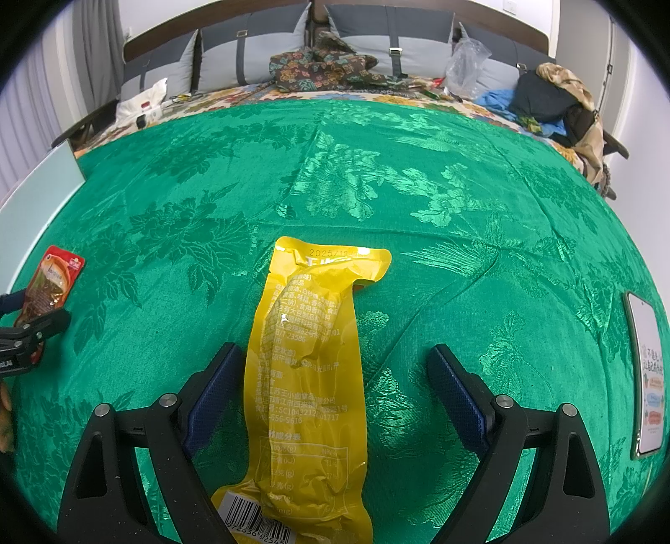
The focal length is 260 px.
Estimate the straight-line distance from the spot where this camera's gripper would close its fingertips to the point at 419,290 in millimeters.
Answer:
56

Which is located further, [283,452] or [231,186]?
[231,186]

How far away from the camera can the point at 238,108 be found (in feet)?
1.249

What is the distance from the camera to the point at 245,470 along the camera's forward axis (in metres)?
0.082

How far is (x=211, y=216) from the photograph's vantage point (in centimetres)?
18.2

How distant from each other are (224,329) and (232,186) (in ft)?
0.459

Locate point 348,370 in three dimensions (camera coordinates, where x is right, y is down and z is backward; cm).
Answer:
(0.7, 3.8, -10.0)

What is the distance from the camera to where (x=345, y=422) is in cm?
8.9

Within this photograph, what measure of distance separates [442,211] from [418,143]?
0.436 ft

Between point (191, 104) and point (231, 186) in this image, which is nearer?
point (231, 186)

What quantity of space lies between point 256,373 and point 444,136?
340 millimetres

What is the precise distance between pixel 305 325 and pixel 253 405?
0.132 ft

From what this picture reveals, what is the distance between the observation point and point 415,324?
0.124 metres

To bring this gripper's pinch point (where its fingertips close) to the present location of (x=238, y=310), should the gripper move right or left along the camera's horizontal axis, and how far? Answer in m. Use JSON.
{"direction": "left", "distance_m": 0.051}

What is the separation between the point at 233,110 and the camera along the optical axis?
0.375m

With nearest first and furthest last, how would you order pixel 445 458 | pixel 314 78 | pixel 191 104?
pixel 445 458, pixel 314 78, pixel 191 104

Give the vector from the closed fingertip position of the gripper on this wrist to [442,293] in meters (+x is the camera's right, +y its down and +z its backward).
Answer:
(0.060, -0.027, -0.006)

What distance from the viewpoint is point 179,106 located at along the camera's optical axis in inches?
31.29

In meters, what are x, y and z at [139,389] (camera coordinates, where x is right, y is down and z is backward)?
(-0.102, 0.060, -0.100)

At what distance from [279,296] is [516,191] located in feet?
0.830

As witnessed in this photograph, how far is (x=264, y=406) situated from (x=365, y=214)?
137mm

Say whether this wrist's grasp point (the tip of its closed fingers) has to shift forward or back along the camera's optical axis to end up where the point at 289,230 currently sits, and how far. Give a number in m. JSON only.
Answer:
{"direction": "forward", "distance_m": 0.038}

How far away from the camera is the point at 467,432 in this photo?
0.066 m

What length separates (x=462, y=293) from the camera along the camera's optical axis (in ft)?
0.442

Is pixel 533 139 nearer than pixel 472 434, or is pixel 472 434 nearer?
pixel 472 434

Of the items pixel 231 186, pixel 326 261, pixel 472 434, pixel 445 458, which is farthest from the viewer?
pixel 231 186

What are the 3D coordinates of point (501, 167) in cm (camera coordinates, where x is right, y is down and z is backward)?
(20.1, -13.0, -24.0)
